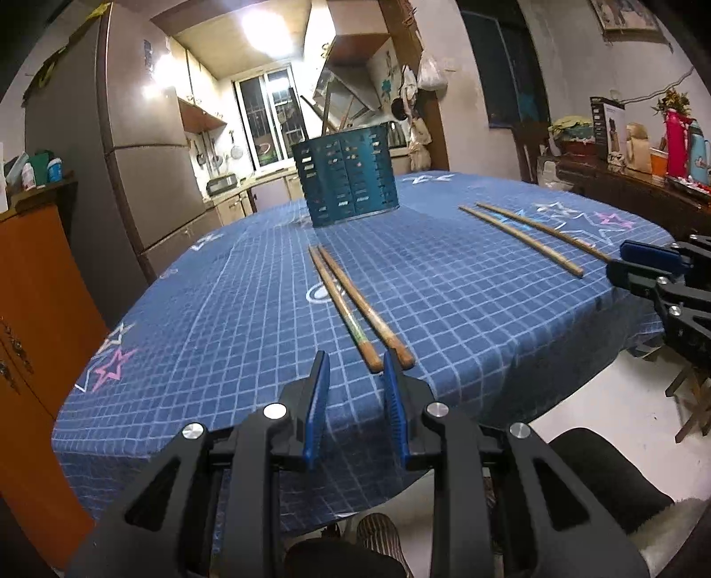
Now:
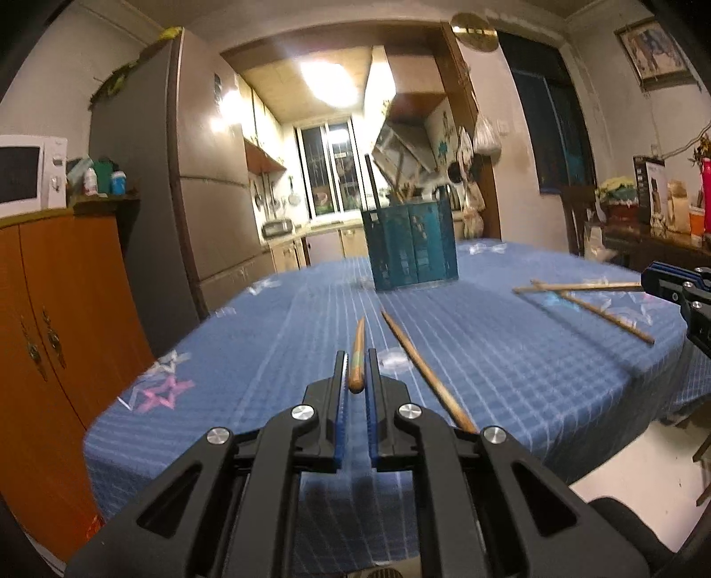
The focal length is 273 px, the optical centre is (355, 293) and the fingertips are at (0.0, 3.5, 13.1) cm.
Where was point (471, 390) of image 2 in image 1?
[409, 315]
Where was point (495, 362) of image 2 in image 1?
[438, 284]
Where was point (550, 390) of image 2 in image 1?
[501, 312]
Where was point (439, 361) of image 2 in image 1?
[375, 288]
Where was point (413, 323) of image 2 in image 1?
[349, 253]
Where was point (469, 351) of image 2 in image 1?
[408, 275]
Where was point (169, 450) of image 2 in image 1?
[121, 423]
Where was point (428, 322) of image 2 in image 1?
[365, 251]
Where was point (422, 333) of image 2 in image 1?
[358, 262]
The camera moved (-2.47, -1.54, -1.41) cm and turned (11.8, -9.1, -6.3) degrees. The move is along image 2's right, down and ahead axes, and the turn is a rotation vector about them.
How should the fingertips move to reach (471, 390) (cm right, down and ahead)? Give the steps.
Match in image 1: (409, 315)
Lens distortion: too large to triangulate
Estimated depth ~ 17.3 cm
Right of the camera ~ 8.2 cm
Down from the camera ~ 6.9 cm
Offset = (right, down, depth) - fingertips = (8.2, 6.9, 17.3) - (0.0, 3.5, 13.1) = (8.2, 3.4, 4.2) cm
Between the fingers? no
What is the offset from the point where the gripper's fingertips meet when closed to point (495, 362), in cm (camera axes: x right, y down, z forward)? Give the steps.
Match in image 1: (438, 284)
Lens distortion: too large to triangulate
Estimated depth ~ 19.8 cm
Right of the camera ~ 11.5 cm
Down from the camera ~ 5.6 cm
Offset = (right, down, depth) - fingertips = (11.5, 5.6, 19.8) - (0.0, 3.5, 13.1) = (11.5, 2.1, 6.7) cm
Between the fingers? no
